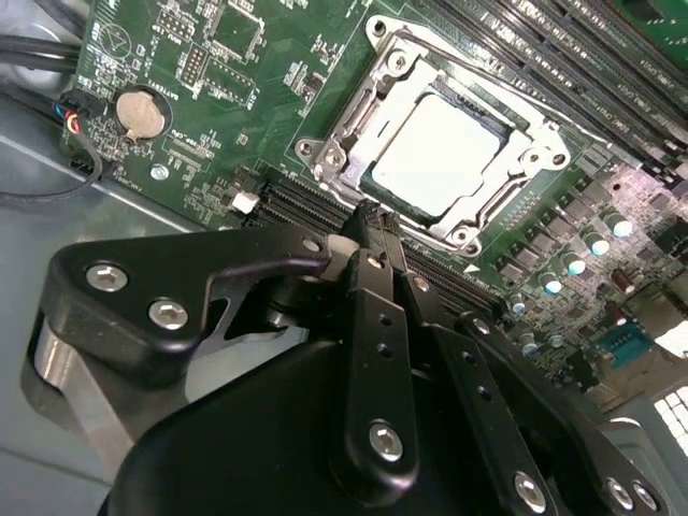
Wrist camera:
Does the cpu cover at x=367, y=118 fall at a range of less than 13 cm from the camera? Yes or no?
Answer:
No.
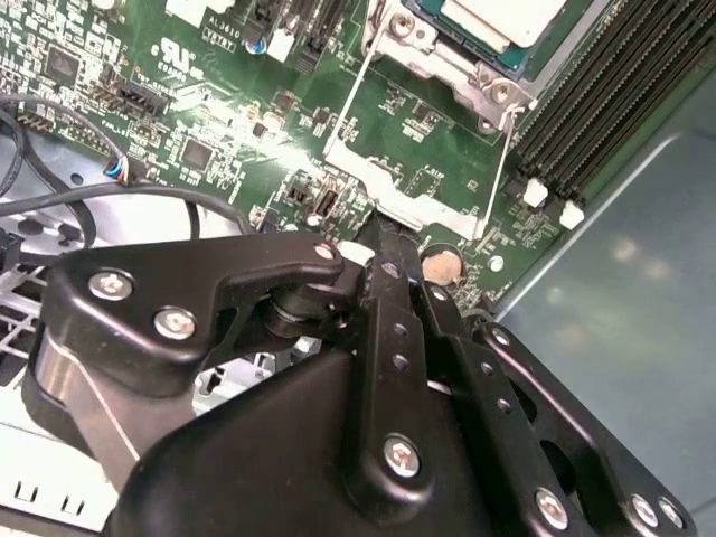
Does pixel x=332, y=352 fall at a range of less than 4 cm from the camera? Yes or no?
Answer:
No.
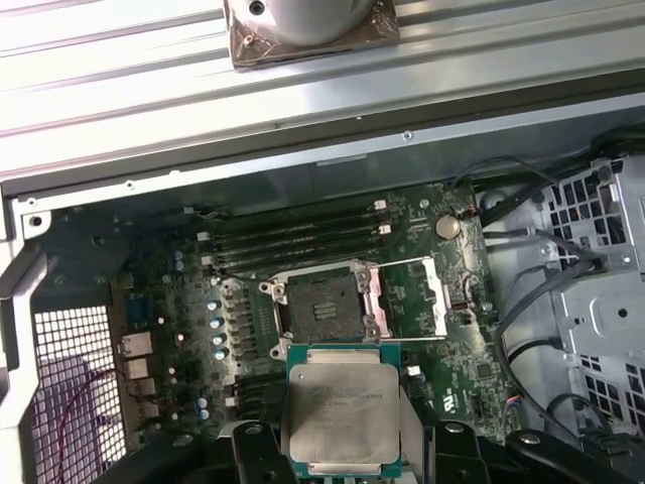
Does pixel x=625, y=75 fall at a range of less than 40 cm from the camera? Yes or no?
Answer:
Yes.
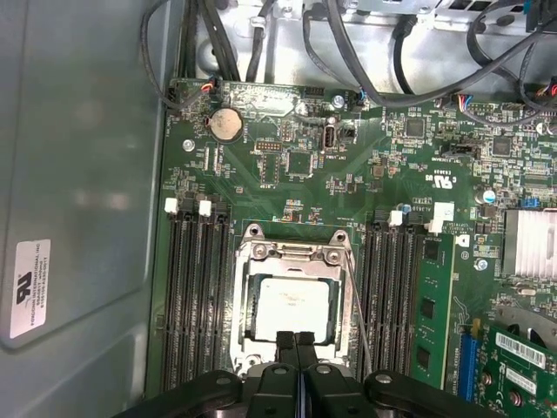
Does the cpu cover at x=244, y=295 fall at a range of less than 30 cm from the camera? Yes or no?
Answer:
Yes.
